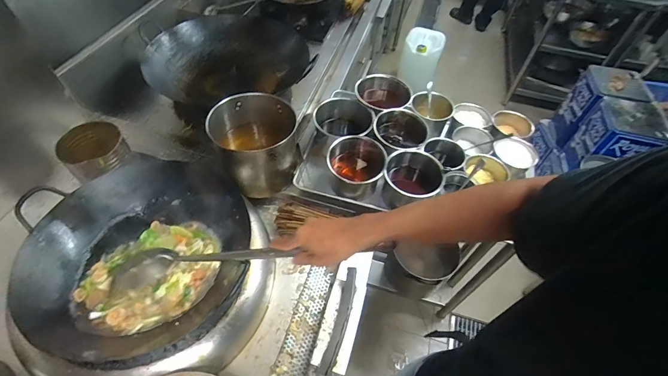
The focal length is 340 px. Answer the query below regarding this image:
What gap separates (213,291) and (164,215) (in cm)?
24.6

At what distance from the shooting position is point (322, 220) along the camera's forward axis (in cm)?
52.2

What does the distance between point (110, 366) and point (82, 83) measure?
3.214ft

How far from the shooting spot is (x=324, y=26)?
159.3cm

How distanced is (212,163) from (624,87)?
167.1 centimetres

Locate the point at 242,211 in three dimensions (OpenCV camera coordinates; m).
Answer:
(-0.206, 0.052, 0.765)

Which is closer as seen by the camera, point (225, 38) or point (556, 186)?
point (556, 186)

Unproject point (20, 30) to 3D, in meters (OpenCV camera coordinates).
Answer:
(-0.777, -0.390, 0.847)

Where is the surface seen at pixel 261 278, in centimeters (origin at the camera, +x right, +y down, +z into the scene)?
(-18.0, 22.6, 85.1)

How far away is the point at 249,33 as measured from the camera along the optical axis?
4.442 feet

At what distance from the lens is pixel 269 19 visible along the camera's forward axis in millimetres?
1354

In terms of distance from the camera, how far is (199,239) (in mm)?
790

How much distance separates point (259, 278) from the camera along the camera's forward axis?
2.781 feet

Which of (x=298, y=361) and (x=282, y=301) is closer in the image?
(x=298, y=361)

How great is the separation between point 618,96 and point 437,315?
3.959 ft

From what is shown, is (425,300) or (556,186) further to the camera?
(425,300)

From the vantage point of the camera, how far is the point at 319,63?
1380mm

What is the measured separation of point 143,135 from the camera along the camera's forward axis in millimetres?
1062

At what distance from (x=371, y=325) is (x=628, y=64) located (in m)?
1.805

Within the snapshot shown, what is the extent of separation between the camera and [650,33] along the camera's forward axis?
5.392 feet

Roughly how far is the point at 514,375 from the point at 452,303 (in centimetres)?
120.3

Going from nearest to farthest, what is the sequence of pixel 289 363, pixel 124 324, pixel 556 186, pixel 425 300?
pixel 556 186, pixel 124 324, pixel 289 363, pixel 425 300

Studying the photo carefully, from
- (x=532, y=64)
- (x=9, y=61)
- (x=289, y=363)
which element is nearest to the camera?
(x=289, y=363)
